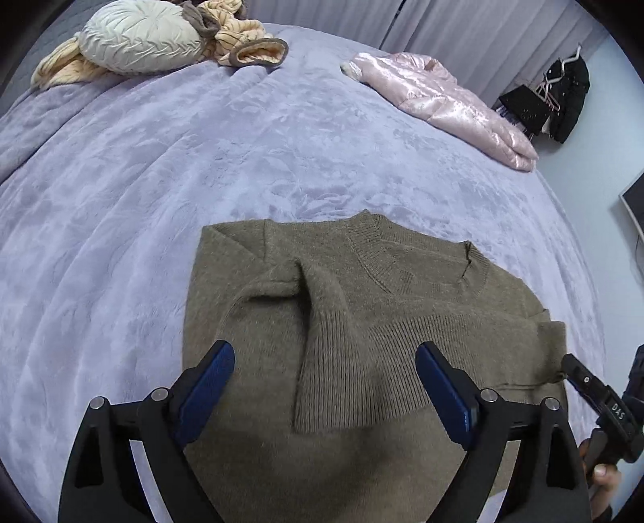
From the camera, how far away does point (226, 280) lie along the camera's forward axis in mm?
163

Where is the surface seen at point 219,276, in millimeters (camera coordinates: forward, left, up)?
(162, 72, -1)

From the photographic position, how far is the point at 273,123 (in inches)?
10.98

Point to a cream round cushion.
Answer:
[136,36]

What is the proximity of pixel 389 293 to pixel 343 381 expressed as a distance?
0.289 ft

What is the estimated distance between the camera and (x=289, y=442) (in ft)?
0.423

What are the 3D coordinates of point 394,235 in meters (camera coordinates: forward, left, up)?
(0.238, -0.070, 0.039)

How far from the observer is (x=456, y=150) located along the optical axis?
0.394 meters

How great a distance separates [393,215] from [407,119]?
0.325 meters

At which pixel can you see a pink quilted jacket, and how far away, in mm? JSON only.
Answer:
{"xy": [442, 105], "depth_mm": 429}

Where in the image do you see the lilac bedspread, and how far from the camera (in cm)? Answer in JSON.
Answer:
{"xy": [201, 160], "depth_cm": 20.8}

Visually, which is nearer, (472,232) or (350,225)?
(350,225)

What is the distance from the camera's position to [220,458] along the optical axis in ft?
0.363

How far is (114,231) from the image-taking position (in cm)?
15.3

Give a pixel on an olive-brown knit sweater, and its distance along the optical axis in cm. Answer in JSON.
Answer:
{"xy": [402, 305], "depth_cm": 20.2}

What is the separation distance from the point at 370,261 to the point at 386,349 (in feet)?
0.258

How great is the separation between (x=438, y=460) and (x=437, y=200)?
0.291m

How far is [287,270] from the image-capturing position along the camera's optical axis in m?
0.175

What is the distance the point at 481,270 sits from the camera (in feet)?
0.819

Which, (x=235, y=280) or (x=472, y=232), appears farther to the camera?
(x=472, y=232)

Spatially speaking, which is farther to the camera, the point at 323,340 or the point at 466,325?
the point at 466,325
